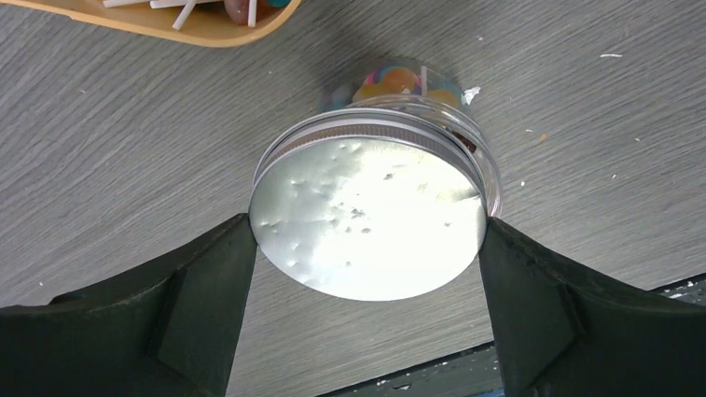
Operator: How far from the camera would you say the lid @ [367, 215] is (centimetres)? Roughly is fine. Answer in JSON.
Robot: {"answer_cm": 14}
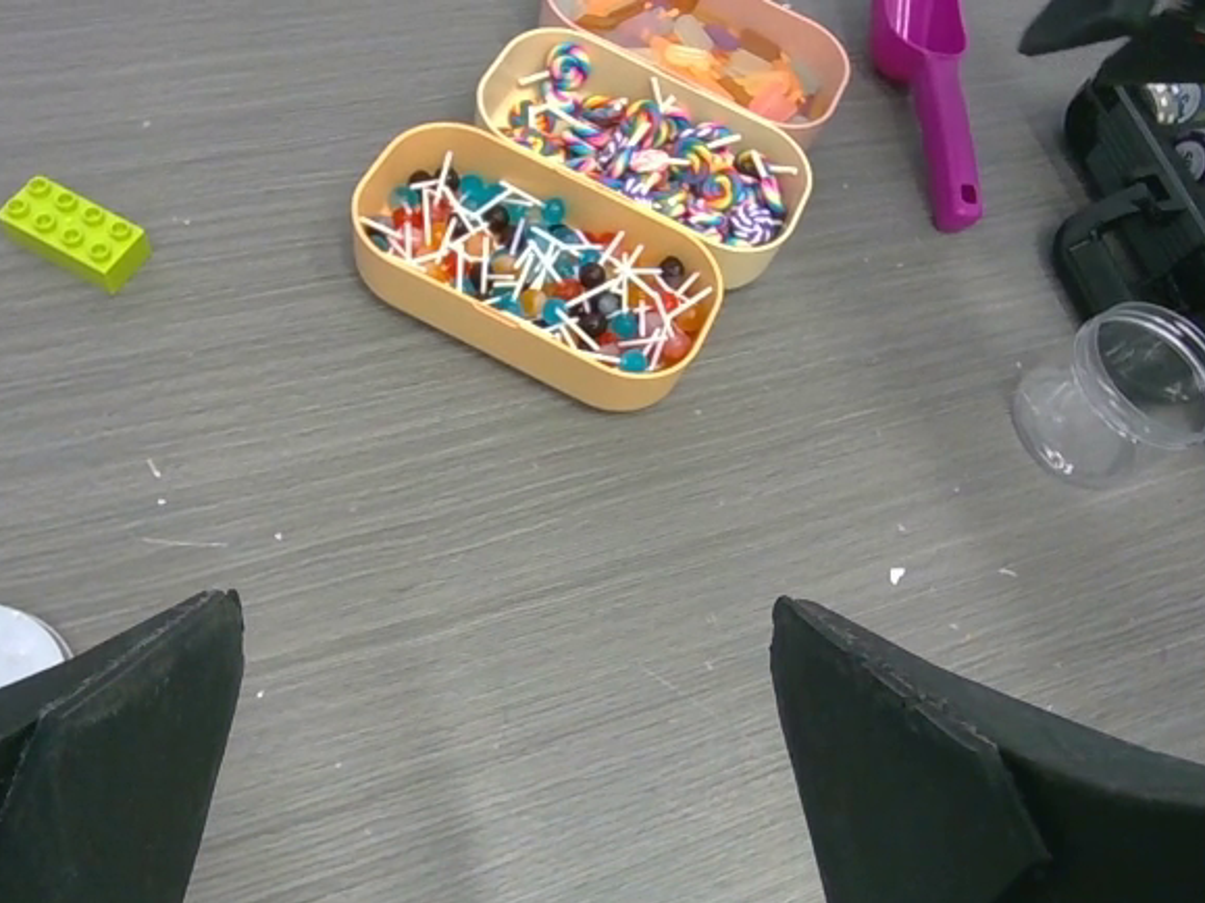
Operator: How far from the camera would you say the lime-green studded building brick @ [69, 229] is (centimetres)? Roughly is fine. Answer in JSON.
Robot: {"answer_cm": 44}
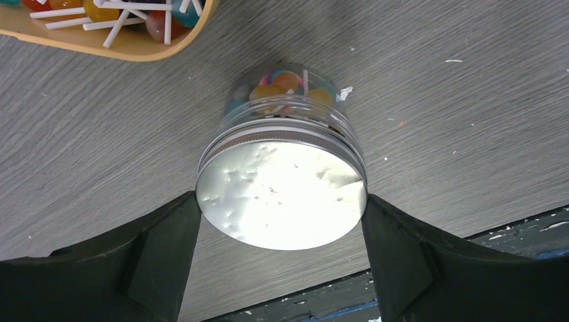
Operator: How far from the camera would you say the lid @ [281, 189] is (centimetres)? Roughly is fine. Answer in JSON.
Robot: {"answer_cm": 13}
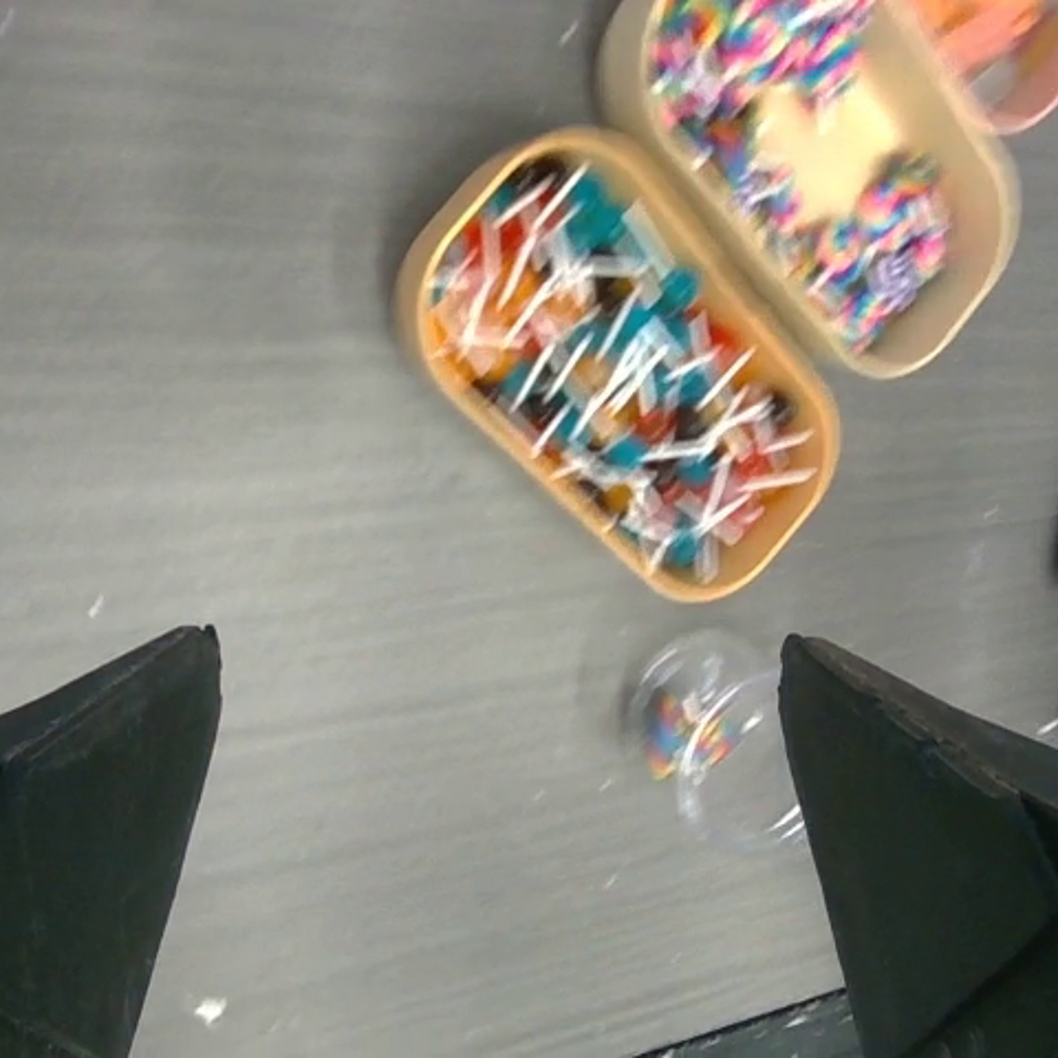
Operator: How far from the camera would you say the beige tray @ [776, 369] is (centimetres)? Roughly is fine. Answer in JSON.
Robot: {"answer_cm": 38}
